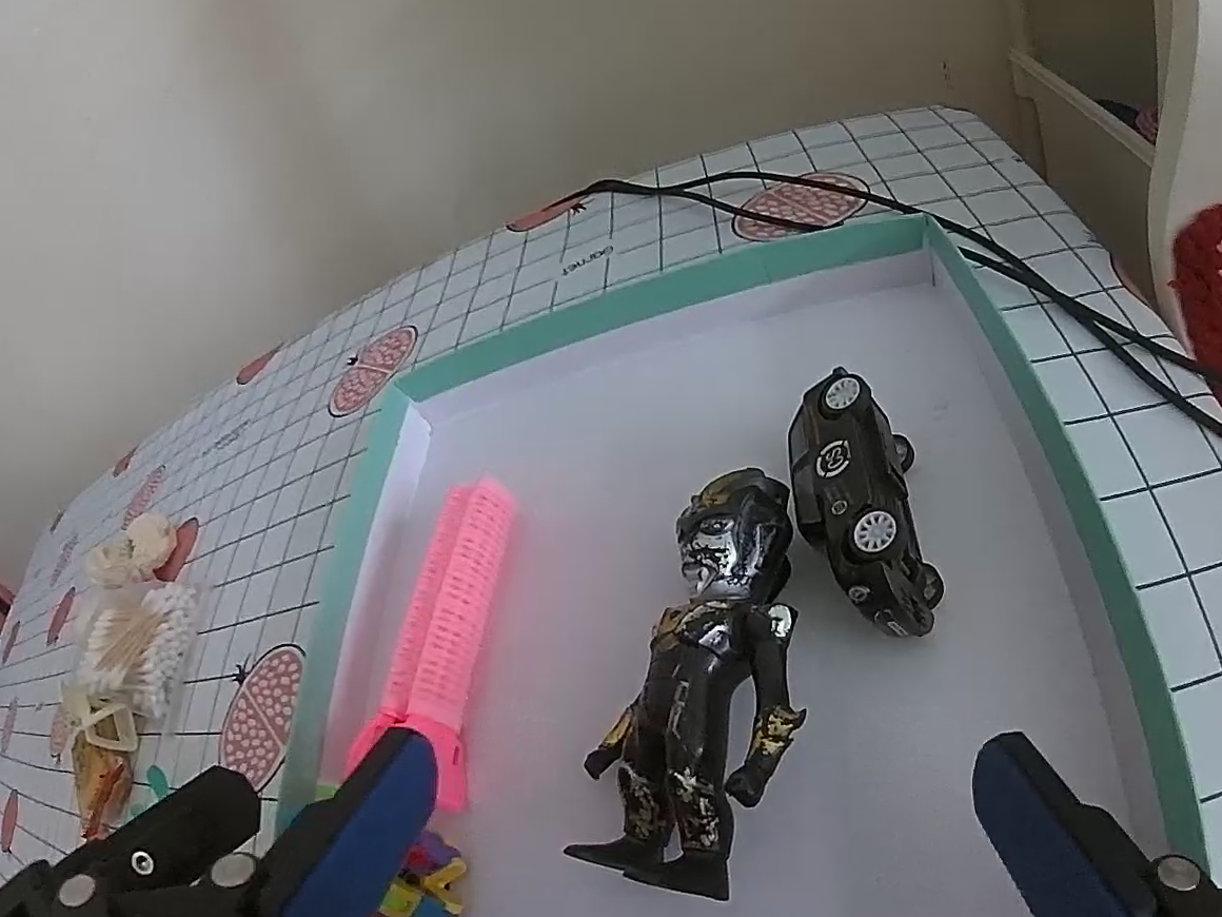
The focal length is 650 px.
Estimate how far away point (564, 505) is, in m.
0.22
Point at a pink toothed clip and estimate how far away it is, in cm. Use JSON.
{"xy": [462, 623], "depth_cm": 18.4}
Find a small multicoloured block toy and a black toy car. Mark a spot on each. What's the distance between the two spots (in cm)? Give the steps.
Small multicoloured block toy: pixel (419, 897), depth ≈ 14.0 cm
Black toy car: pixel (855, 506), depth ≈ 14.4 cm
Gap across the image ≈ 14.8 cm
Depth gap = 14.4 - 14.0 = 0.4 cm
Straight-line distance = sqrt(gap across the image^2 + depth gap^2) = sqrt(14.8^2 + 0.4^2) = 14.8 cm
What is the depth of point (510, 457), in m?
0.24
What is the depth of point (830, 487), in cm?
15.1
